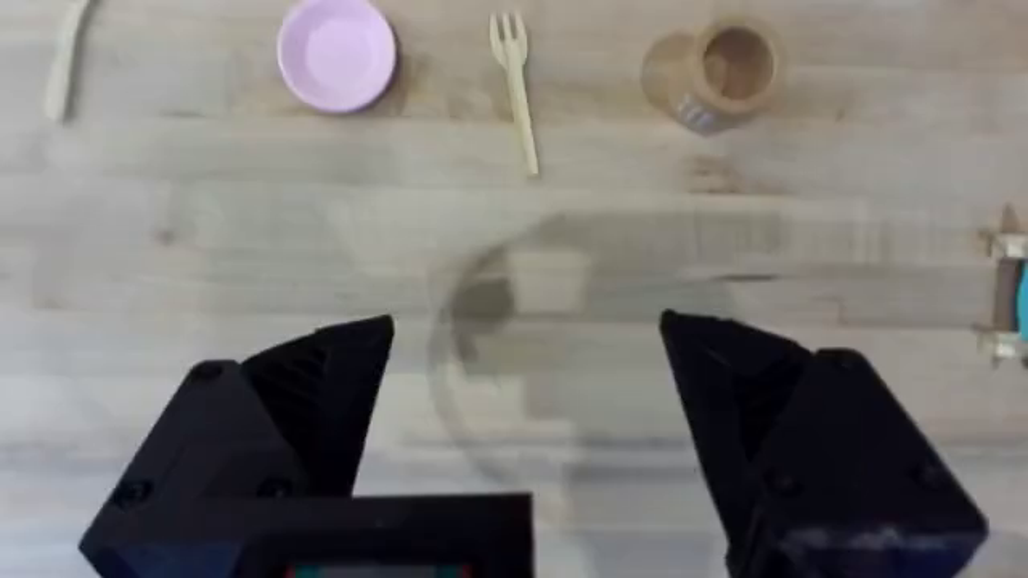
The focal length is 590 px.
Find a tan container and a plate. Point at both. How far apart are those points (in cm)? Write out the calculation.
Tan container: pixel (725, 73), depth ≈ 39.3 cm
Plate: pixel (336, 52), depth ≈ 40.2 cm
Difference across the image ≈ 26.3 cm
Depth difference = 40.2 - 39.3 = 0.9 cm
Distance = sqrt(difference across the image^2 + depth difference^2) = sqrt(26.3^2 + 0.9^2) = 26.3 cm
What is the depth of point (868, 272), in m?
0.415
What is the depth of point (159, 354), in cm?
40.8
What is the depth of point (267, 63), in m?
0.406
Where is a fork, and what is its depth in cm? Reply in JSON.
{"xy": [514, 89], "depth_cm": 40.7}
